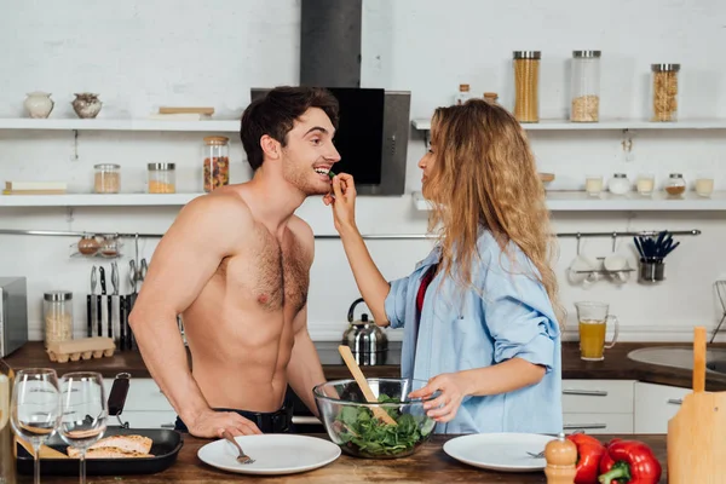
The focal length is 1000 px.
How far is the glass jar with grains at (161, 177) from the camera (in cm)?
426.2
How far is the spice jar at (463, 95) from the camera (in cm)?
433.2
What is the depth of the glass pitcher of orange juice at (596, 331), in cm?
413.7
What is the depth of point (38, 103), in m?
4.207
